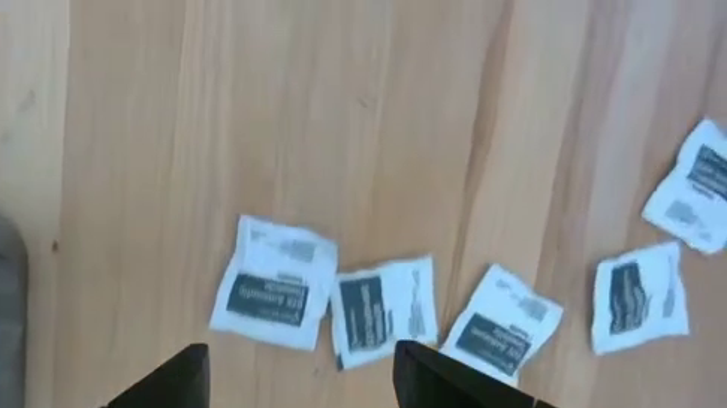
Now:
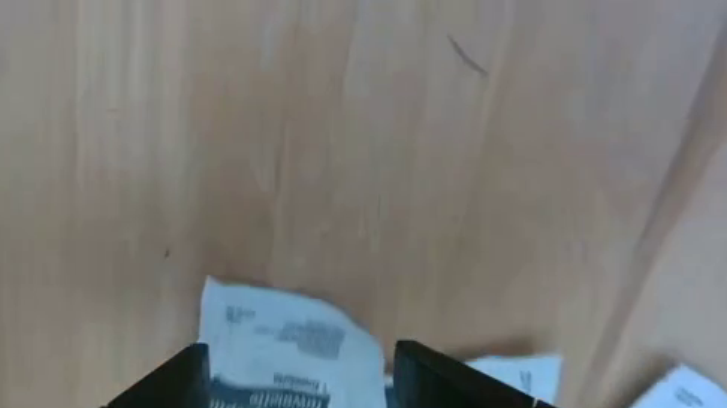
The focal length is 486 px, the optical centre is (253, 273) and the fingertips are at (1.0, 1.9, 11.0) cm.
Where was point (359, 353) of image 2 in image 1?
[324, 258]
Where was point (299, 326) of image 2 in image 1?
[290, 242]
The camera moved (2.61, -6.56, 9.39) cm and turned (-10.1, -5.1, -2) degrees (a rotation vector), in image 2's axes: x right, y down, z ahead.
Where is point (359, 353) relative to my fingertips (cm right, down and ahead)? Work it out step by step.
In image 1: (324, 258)
Lens distortion: small
Corrected for the turn = (324, 258) rotated by (10.1, 5.1, 2) degrees = (373, 173)
Parallax in y = 173 - 353 = -180 px
Pixels from centre = 173 - 273 = -100 px
Depth = (focal length * move down - pixels from centre * move ahead) / parallax = (486 * (-6.56) - (-100) * 9.39) / (-180) = (-3188.16 - (-939)) / (-180) = -2249.16 / (-180) = 12.5 cm
Right of the camera = (x - centre x) * depth / focal length = (359 - 253) * 12.5 / 486 = 2.7 cm
Down from the camera = (y - centre y) * depth / focal length = (353 - 273) * 12.5 / 486 = 2.1 cm
Offset = (right, down, depth) - fingertips = (2.7, 2.1, 12.5) - (1.0, 1.9, 11.0) = (1.7, 0.2, 1.5) cm
If I closed now, would that point be between the fingertips? maybe
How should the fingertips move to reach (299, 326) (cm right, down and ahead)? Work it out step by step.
In image 1: (290, 242)
Lens distortion: small
Corrected for the turn = (290, 242) rotated by (10.1, 5.1, 2) degrees = (338, 155)
Parallax in y = 155 - 326 = -171 px
Pixels from centre = 155 - 273 = -118 px
Depth = (focal length * move down - pixels from centre * move ahead) / parallax = (486 * (-6.56) - (-118) * 9.39) / (-171) = (-3188.16 - (-1108.02)) / (-171) = -2080.14 / (-171) = 12.2 cm
Right of the camera = (x - centre x) * depth / focal length = (299 - 253) * 12.2 / 486 = 1.2 cm
Down from the camera = (y - centre y) * depth / focal length = (326 - 273) * 12.2 / 486 = 1.3 cm
Offset = (right, down, depth) - fingertips = (1.2, 1.3, 12.2) - (1.0, 1.9, 11.0) = (0.2, -0.6, 1.2) cm
If I closed now, would that point be between the fingertips? maybe
